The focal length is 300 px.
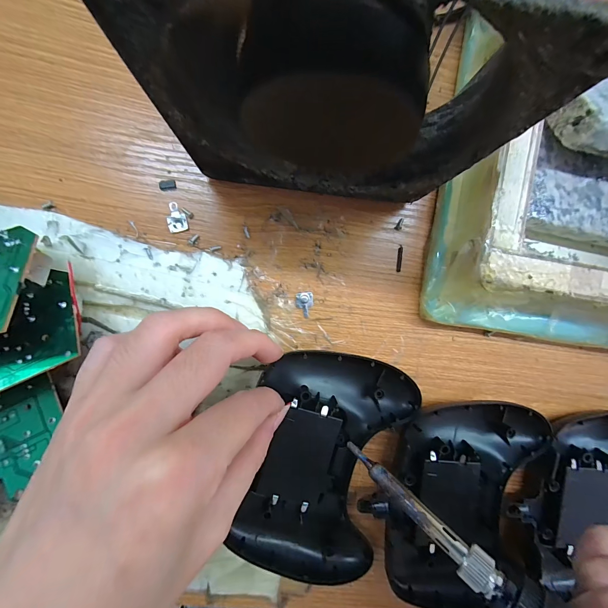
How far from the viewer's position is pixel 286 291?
177 millimetres

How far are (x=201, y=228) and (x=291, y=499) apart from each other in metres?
0.16

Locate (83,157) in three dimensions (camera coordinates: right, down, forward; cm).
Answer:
(-11.8, -7.9, 16.4)

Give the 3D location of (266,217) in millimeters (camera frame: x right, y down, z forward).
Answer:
(-21, -49, 174)

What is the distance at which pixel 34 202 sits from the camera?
16.2 centimetres

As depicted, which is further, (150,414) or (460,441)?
(460,441)

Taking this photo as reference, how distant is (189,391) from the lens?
10.7 centimetres

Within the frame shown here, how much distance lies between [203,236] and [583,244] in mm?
224

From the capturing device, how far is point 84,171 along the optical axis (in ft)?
0.54

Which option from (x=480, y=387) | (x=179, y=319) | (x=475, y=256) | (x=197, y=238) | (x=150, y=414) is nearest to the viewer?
(x=150, y=414)

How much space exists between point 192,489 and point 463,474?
0.535ft

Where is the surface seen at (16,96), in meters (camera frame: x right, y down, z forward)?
(-0.149, -0.108, 0.158)

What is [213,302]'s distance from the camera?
0.17 m

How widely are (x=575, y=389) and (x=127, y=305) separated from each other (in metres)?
0.28

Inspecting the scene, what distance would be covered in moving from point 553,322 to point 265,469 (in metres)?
0.18

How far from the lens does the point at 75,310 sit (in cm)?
14.4

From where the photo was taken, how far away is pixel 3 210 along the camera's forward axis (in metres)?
0.16

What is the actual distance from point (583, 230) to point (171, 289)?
227mm

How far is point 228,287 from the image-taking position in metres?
0.17

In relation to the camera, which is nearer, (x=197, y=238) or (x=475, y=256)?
(x=475, y=256)

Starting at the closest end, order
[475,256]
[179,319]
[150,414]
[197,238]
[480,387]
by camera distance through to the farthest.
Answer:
[150,414] < [179,319] < [475,256] < [197,238] < [480,387]

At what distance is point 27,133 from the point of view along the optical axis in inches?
6.31
